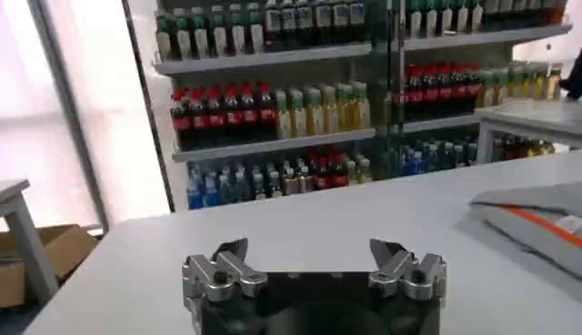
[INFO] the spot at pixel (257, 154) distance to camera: 1.53 m
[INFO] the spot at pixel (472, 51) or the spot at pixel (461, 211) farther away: The spot at pixel (472, 51)
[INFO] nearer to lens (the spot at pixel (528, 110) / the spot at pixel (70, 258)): The spot at pixel (528, 110)
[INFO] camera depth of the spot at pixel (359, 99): 1.33 m
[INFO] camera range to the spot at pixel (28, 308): 1.49 m
